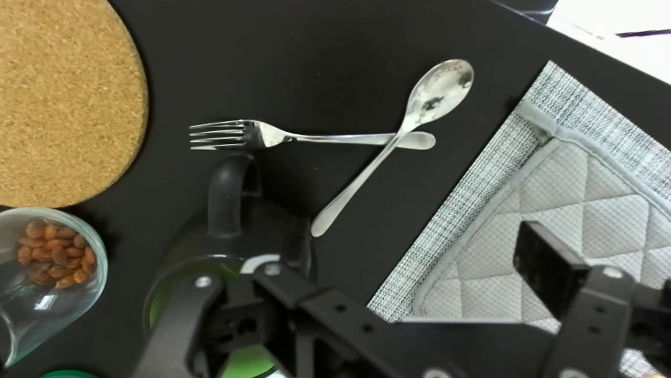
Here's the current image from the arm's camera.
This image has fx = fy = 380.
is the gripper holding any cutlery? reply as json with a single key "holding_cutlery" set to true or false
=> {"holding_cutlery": false}
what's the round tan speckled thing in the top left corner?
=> it looks like a round cork mat or trivet.
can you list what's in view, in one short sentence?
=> there's a fork, a spoon, a cork mat, a clear cup of almonds, a dark mug with a green inside, a quilted grey pad on a woven mat, and parts of the gripper.
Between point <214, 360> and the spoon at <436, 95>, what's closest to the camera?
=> Of the two, point <214, 360> and the spoon at <436, 95>, the one nearest the camera is point <214, 360>.
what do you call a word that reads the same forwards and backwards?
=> a palindrome
